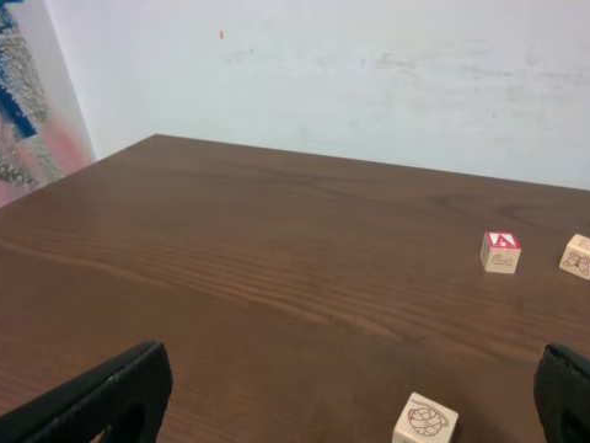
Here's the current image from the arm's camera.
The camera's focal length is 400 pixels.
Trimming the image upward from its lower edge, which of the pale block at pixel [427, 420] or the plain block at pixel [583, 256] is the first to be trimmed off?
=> The pale block
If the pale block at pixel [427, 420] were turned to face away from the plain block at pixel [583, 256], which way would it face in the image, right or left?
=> Left
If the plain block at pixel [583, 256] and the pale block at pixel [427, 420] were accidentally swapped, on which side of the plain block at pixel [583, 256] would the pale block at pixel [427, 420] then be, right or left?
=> Right
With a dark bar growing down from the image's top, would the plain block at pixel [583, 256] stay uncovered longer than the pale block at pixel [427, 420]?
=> No
